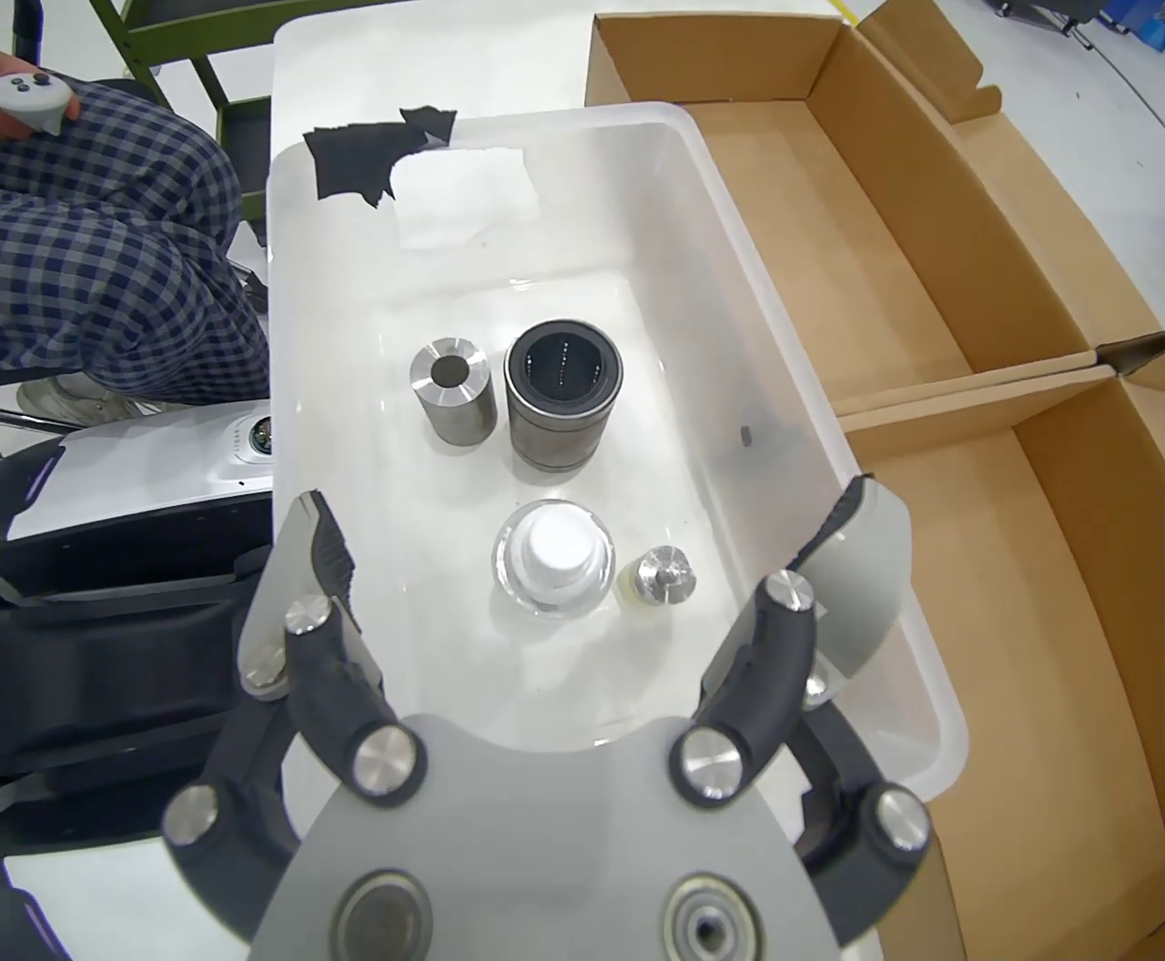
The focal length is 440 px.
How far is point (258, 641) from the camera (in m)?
0.09
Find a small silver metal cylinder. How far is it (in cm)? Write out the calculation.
Location: (450, 371)
Edges: (440, 338), (467, 446)
Span in pixels = √((467 - 440)² + (446 - 338)²) = 111 px
Physical span ≈ 5.9 cm
Depth = focal length · physical span / span in pixels = 440 · 5.9 / 111 = 23.4 cm
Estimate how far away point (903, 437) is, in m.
0.22
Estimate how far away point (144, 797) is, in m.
0.39
